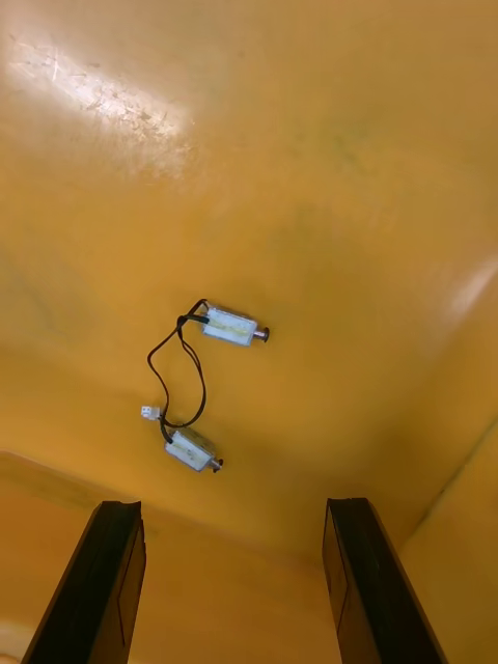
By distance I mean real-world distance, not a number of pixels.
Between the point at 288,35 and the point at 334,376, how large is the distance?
0.432ft

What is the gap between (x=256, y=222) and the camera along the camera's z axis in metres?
0.159

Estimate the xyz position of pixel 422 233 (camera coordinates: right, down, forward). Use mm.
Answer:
(73, -35, 161)

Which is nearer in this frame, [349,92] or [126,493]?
[349,92]

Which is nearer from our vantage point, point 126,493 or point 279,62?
point 279,62

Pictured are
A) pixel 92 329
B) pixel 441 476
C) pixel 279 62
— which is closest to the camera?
pixel 279 62

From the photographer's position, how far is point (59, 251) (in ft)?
0.531

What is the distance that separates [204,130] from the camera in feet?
0.490

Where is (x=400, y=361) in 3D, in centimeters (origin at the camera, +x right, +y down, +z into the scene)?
(7.1, 1.7, 17.7)

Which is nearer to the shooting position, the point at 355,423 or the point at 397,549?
the point at 355,423

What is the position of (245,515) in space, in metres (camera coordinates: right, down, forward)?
(0.003, 0.096, 0.201)

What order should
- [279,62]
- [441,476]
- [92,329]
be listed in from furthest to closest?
[441,476], [92,329], [279,62]

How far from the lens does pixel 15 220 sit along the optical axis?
6.22 inches

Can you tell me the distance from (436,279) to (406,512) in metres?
0.117

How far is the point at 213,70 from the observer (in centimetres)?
14.4

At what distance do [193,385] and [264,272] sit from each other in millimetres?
59

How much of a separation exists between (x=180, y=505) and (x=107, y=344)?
88 millimetres

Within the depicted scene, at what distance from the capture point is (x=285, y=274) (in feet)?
0.542

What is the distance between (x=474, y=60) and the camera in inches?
5.67

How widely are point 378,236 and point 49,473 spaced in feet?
0.595

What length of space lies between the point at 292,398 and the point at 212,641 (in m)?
0.099

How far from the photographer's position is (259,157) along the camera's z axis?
6.00 inches

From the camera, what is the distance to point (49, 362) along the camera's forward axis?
17.6 cm
